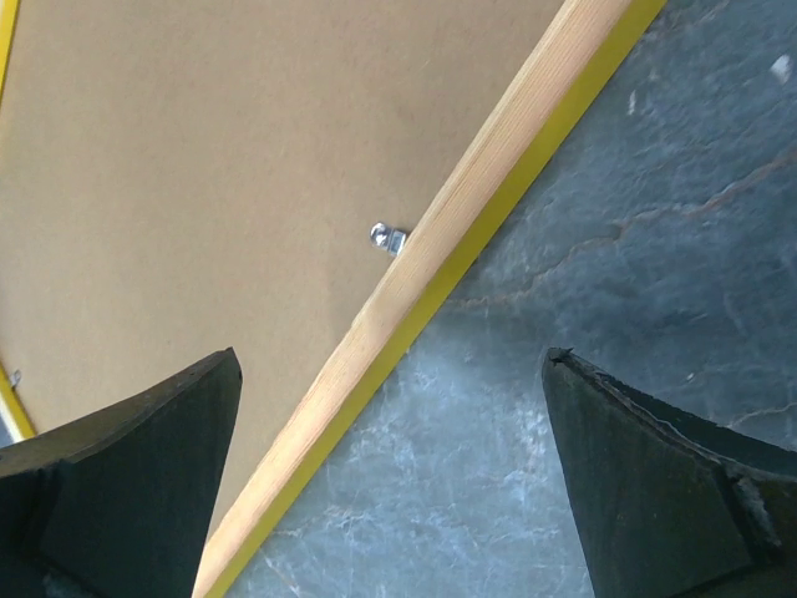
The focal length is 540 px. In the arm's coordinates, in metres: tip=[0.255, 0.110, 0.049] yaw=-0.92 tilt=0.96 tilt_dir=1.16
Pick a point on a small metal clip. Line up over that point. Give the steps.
Small metal clip: at (389, 237)
Where the gripper would land: (459, 341)
Offset right in the picture ≈ -0.028 m
Offset up in the picture ≈ 0.035 m
Picture right, in the arm's axes = (cos(yaw), sin(yaw)) = (cos(-0.92), sin(-0.92)) = (0.606, -0.796)
Picture up, in the arm's axes = (-sin(yaw), cos(yaw)) = (0.796, 0.606)
Move = offset right * picture right + offset up * picture up = -0.028 * (0.606, -0.796) + 0.035 * (0.796, 0.606) = (0.011, 0.043) m
New position = tip + move = (0.255, 0.110) + (0.011, 0.043) = (0.266, 0.153) m
Distance to move = sqrt(0.011^2 + 0.043^2) = 0.044 m
Already lined up (within 0.02 m)? 0.044 >= 0.02, so no
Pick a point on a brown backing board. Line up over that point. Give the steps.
Brown backing board: at (224, 130)
Where the gripper would land: (459, 341)
Offset right in the picture ≈ -0.116 m
Offset up in the picture ≈ 0.084 m
Picture right, in the arm's axes = (cos(yaw), sin(yaw)) = (cos(-0.92), sin(-0.92)) = (0.606, -0.796)
Picture up, in the arm's axes = (-sin(yaw), cos(yaw)) = (0.796, 0.606)
Move = offset right * picture right + offset up * picture up = -0.116 * (0.606, -0.796) + 0.084 * (0.796, 0.606) = (-0.003, 0.143) m
New position = tip + move = (0.255, 0.110) + (-0.003, 0.143) = (0.252, 0.253) m
Distance to move = sqrt((-0.003)^2 + 0.143^2) = 0.143 m
Already lined up (within 0.02 m)? 0.143 >= 0.02, so no
